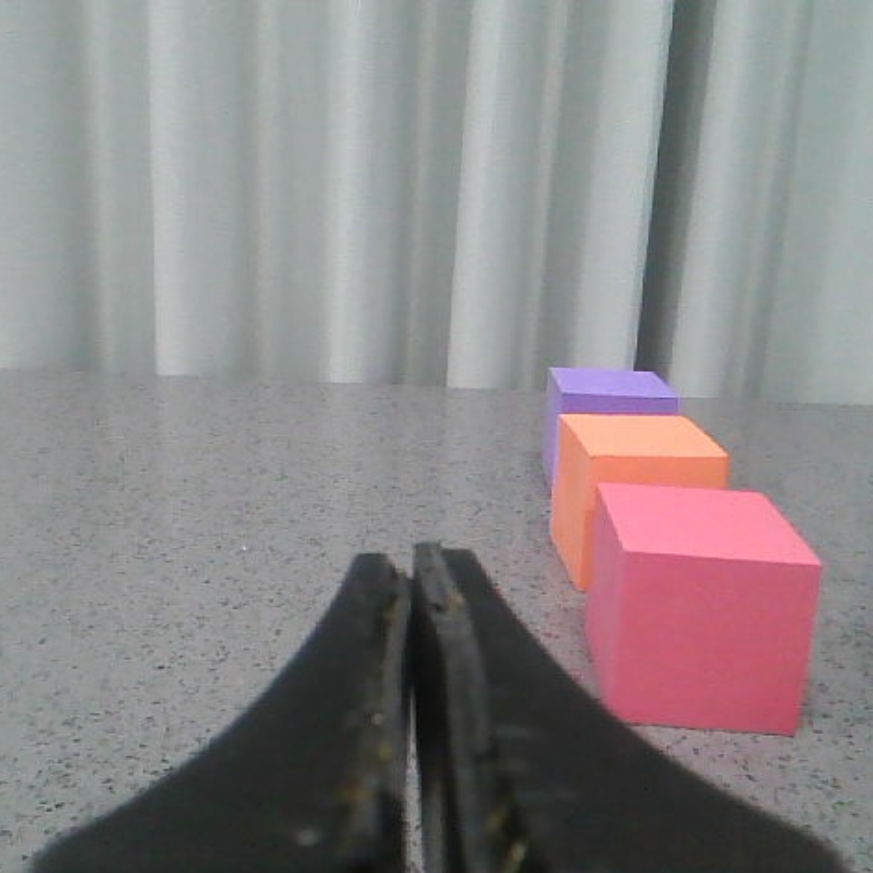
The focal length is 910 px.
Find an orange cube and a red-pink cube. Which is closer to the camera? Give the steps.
Orange cube: pixel (660, 450), depth ≈ 38.2 cm
Red-pink cube: pixel (706, 580), depth ≈ 28.4 cm
Depths: 28.4 < 38.2
Closer: red-pink cube
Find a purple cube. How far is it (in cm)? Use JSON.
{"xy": [578, 390], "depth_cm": 48.3}
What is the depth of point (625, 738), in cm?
7.5
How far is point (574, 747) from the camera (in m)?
0.073
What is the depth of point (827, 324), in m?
0.720
